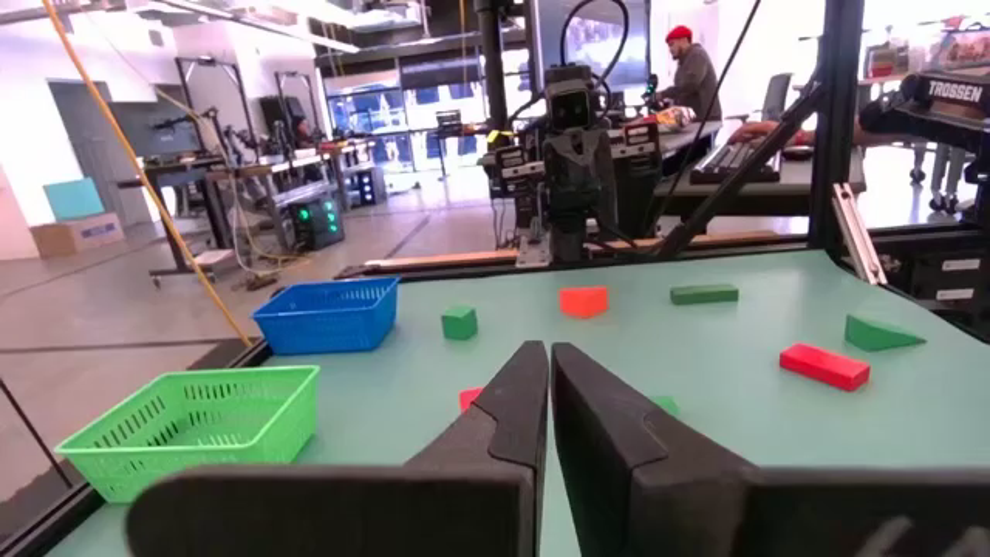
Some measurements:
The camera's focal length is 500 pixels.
(1) Between the green bin at x=232, y=416 and the image centre, which has the larger pixel x-coordinate, the centre or the object?
Solution: the centre
(2) If horizontal pixel positions are counted from the image's left edge, is the red block at x=820, y=364's value larger or smaller than the gripper's?
Solution: larger
(3) If the camera pans right, does the red block at x=820, y=364 leave the frame later or earlier than whatever is at the centre right now?
Solution: later
(4) Which side of centre would the green bin at x=232, y=416 appear on in a copy of this photo wrongly mirrored left-to-right once, left or right?
Solution: right
